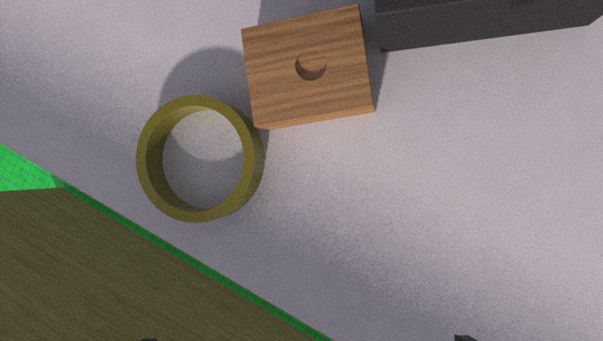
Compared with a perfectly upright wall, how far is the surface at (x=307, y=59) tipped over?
approx. 90°
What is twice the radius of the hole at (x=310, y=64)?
approx. 21 mm
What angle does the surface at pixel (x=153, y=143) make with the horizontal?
approx. 90°
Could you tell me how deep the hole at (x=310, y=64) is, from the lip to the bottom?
approx. 4 mm
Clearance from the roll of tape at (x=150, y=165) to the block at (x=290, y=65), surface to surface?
approx. 7 mm
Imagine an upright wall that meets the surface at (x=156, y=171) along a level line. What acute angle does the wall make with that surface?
approx. 0°
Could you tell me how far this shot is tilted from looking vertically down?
approx. 12°
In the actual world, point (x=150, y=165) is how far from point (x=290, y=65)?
approx. 130 mm
